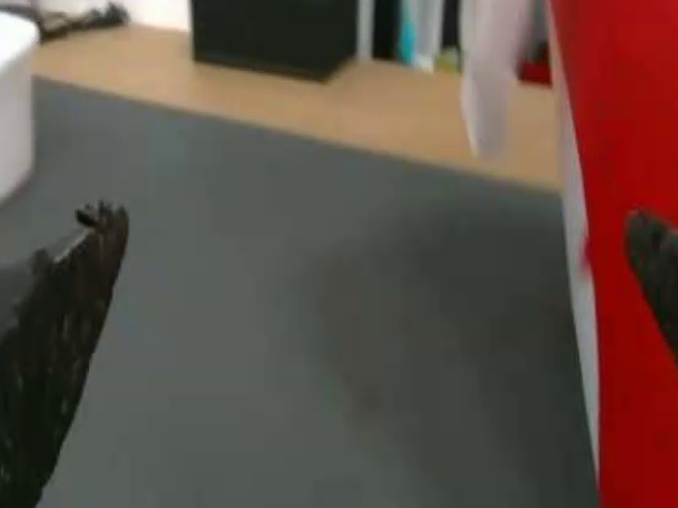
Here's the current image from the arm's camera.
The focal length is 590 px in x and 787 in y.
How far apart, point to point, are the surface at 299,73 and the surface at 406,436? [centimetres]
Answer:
49.4
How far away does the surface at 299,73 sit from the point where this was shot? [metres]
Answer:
0.759
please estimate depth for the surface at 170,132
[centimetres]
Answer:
63.6
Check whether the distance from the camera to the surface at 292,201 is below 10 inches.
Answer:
No
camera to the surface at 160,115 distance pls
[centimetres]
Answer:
66.9
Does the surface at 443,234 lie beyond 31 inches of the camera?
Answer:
No
